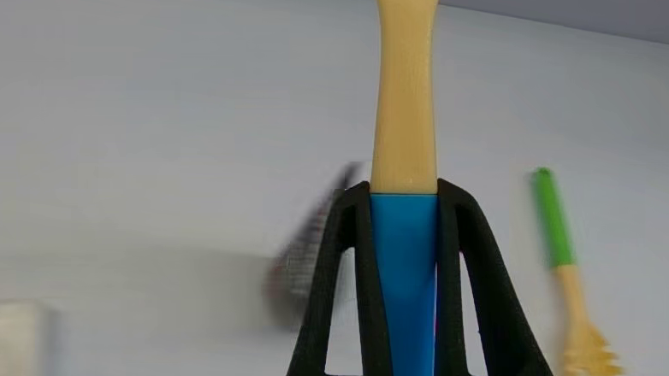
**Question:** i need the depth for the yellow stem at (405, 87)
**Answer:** 4.9 in

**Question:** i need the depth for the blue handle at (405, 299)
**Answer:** 4.8 in

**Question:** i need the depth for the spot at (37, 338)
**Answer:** 13.2 in

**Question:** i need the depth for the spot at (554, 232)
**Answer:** 17.6 in

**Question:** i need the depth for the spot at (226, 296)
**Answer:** 15.3 in

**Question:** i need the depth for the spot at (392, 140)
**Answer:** 4.9 in

